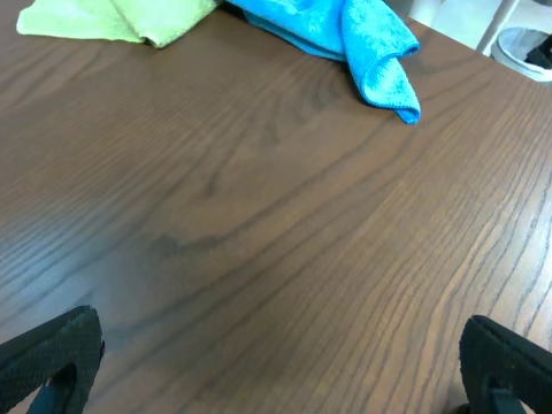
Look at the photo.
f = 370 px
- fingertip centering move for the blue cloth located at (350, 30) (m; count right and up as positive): +0.06, +0.08
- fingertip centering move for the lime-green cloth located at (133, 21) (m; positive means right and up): -0.14, +0.08
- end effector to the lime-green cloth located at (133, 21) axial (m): 0.33
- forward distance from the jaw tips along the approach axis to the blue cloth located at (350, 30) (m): 0.31
